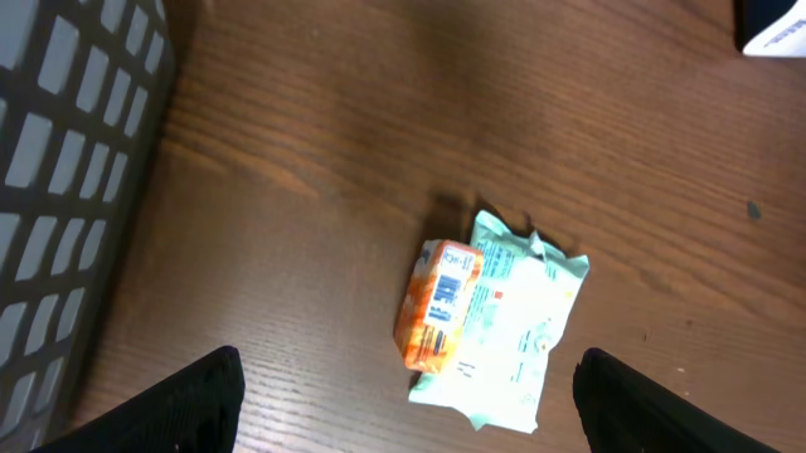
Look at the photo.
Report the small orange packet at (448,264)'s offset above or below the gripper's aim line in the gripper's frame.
down: 4.9 cm
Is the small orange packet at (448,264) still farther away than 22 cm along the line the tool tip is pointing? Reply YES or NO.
NO
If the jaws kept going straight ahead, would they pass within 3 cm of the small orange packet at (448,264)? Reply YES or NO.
NO
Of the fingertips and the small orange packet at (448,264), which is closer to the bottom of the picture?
the fingertips
